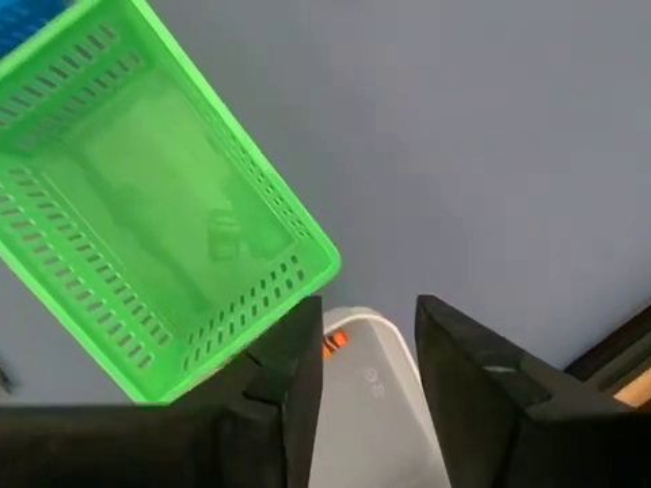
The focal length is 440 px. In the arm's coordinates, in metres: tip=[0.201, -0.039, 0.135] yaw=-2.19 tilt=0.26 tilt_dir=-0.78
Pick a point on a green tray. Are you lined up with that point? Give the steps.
Green tray: pixel (90, 155)
Going straight down, the gripper lands at: (338, 250)
Offset right in the image ≈ -0.133 m
Offset up in the image ≈ 0.052 m
Image right, in the arm's axes = (cos(yaw), sin(yaw)) = (cos(-2.19), sin(-2.19)) = (-0.580, -0.814)
Image up, in the arm's axes = (-sin(yaw), cos(yaw)) = (0.814, -0.580)
Move = offset right × image right + offset up × image up = -0.133 × (-0.580, -0.814) + 0.052 × (0.814, -0.580) = (0.119, 0.078) m
Goal = tip + move = (0.201, -0.039) + (0.119, 0.078) = (0.320, 0.039) m
Distance to move = √(0.119² + 0.078²) = 0.142 m
Lined up (within 0.02 m)? 0.142 ≥ 0.02, so no
